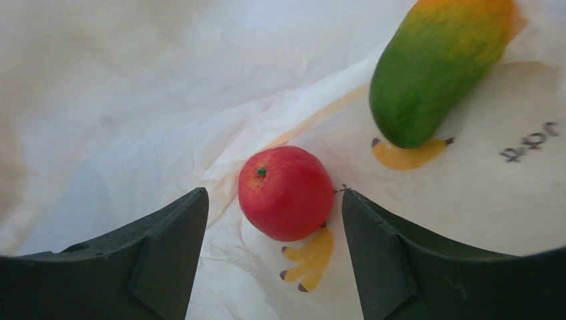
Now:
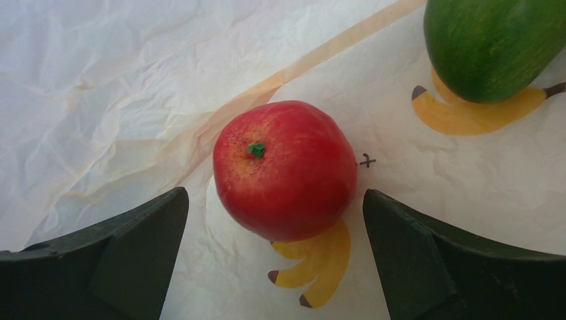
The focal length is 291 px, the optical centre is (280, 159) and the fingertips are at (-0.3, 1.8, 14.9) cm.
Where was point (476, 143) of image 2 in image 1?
[410, 175]
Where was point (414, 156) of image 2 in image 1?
[375, 185]
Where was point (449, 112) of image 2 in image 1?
[394, 154]
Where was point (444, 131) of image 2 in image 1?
[392, 168]
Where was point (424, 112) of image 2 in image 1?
[380, 155]
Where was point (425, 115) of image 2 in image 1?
[380, 157]
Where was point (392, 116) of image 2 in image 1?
[360, 158]
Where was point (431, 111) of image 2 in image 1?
[384, 155]
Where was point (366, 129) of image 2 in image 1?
[344, 167]
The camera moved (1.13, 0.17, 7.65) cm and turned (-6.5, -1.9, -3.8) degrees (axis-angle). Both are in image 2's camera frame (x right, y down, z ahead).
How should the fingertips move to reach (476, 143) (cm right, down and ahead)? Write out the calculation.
In image 1: (410, 175)
Lens distortion: small
Corrected for the turn = (410, 175) rotated by (6.5, 1.9, 3.8) degrees = (421, 151)
Parallax in x = 421 - 476 = -55 px
Pixels from centre = 421 - 280 = 141 px
Depth = (focal length × move right - pixels from centre × move ahead) / parallax = (291 × 1.13 - 141 × 7.65) / (-55) = (328.83 - 1078.65) / (-55) = -749.82 / (-55) = 13.6 cm
Right of the camera ≈ 9.3 cm
Down from the camera ≈ -0.8 cm
Offset = (right, down, depth) - fingertips = (9.3, -0.8, 13.6) - (-0.3, 1.8, 14.9) = (9.6, -2.6, -1.3) cm
If I closed now, would that point be between the fingertips? no
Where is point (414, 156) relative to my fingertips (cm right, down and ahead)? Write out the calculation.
In image 1: (375, 185)
Lens distortion: small
Corrected for the turn = (375, 185) rotated by (6.5, 1.9, 3.8) degrees = (384, 159)
Parallax in x = 384 - 414 = -30 px
Pixels from centre = 384 - 280 = 104 px
Depth = (focal length × move right - pixels from centre × move ahead) / parallax = (291 × 1.13 - 104 × 7.65) / (-30) = (328.83 - 795.6) / (-30) = -466.77 / (-30) = 15.6 cm
Right of the camera = (x - centre x) × depth / focal length = (414 - 280) × 15.6 / 291 = 7.2 cm
Down from the camera = (y - centre y) × depth / focal length = (156 - 159) × 15.6 / 291 = -0.2 cm
Offset = (right, down, depth) - fingertips = (7.2, -0.2, 15.6) - (-0.3, 1.8, 14.9) = (7.5, -2.0, 0.7) cm
If I closed now, would that point be between the fingertips? no
